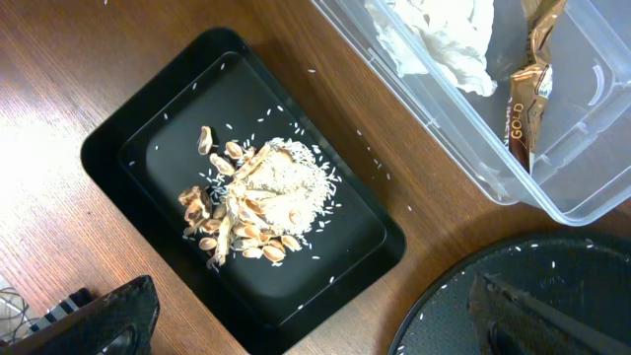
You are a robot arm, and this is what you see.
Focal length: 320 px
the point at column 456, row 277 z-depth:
33 centimeters
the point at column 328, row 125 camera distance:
33 centimeters
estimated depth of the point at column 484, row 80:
30 centimeters
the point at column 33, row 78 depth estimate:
32 centimeters
